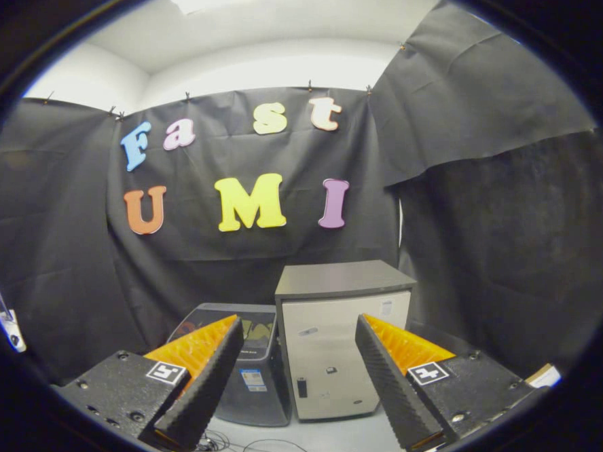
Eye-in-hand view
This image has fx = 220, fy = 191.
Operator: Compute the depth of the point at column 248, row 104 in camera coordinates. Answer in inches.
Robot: 43.7 in.
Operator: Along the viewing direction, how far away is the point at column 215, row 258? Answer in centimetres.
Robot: 110.8 cm.
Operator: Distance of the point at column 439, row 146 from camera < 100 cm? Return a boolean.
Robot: True
